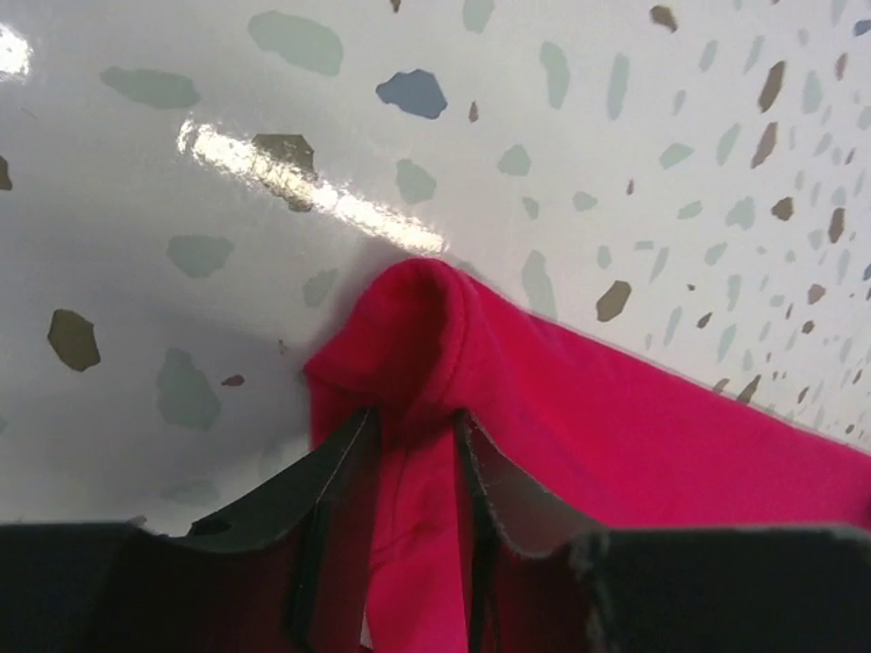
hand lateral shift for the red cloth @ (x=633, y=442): 0.092m right
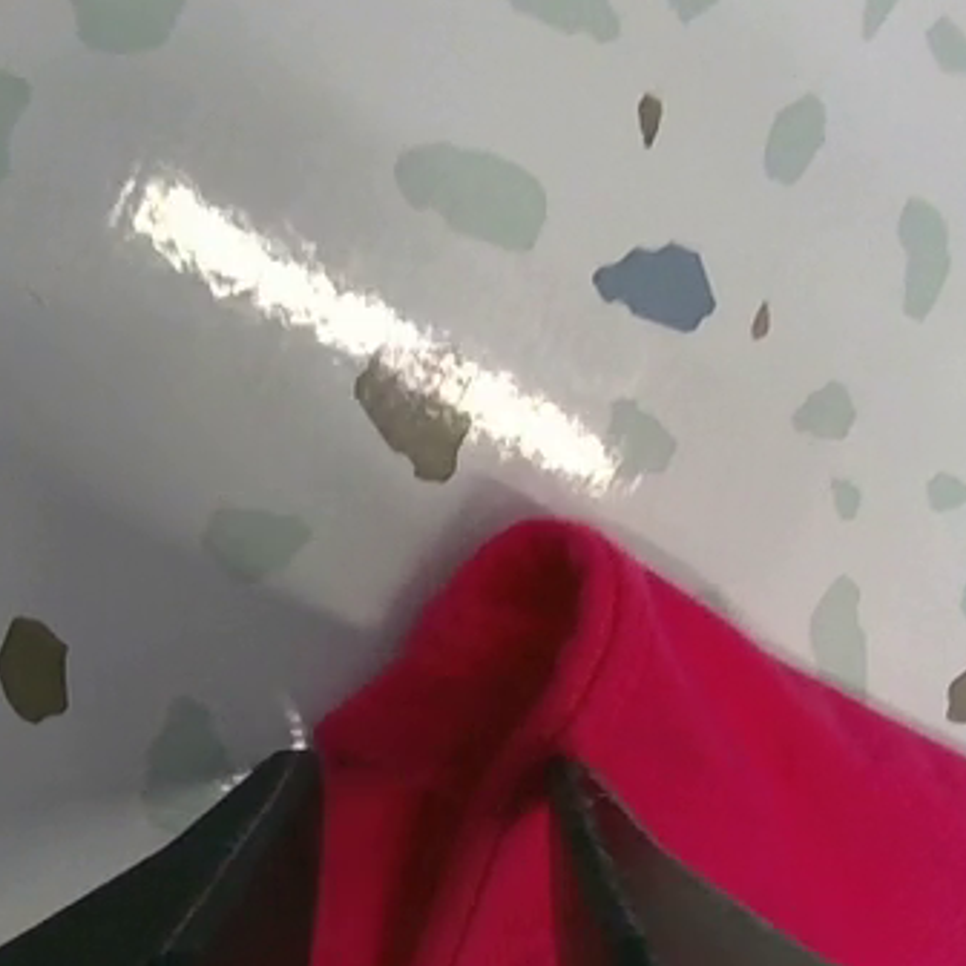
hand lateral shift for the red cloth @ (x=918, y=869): 0.089m right
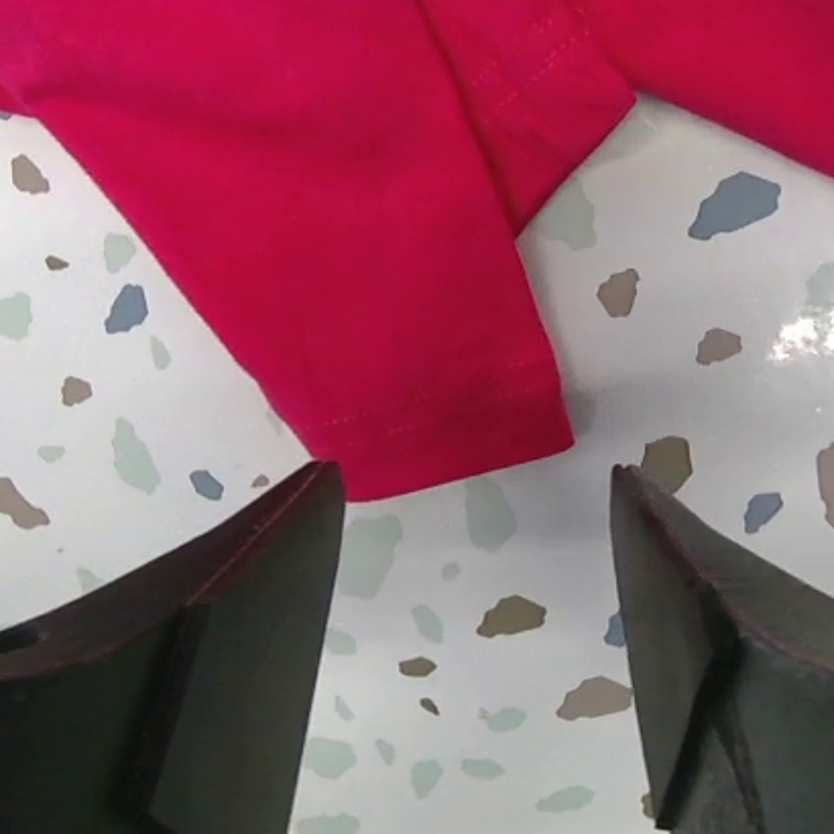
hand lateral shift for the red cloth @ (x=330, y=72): 0.028m left
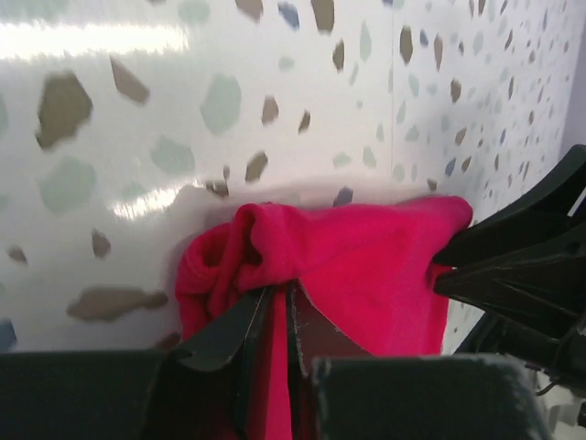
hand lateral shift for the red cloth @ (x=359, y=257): 0.040m right
